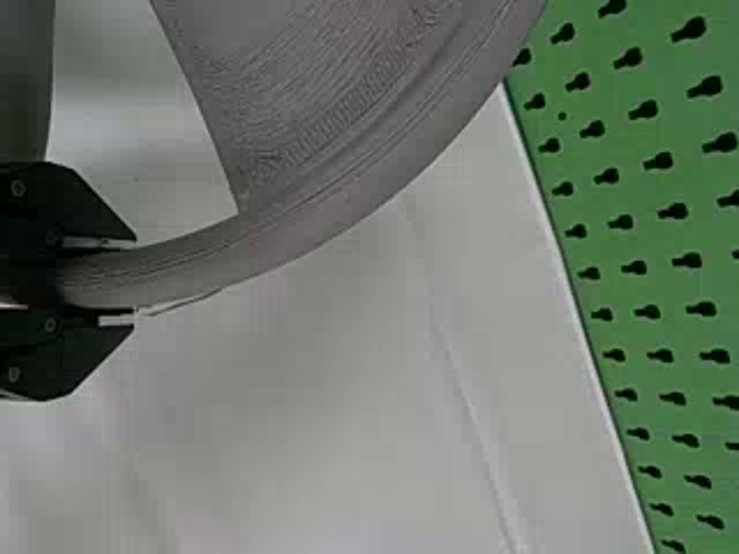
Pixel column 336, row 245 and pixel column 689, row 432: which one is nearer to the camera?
pixel column 336, row 245
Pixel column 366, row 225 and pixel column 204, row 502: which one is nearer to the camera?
pixel column 204, row 502
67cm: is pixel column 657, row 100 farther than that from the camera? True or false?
false
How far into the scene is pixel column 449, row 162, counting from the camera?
50.0cm
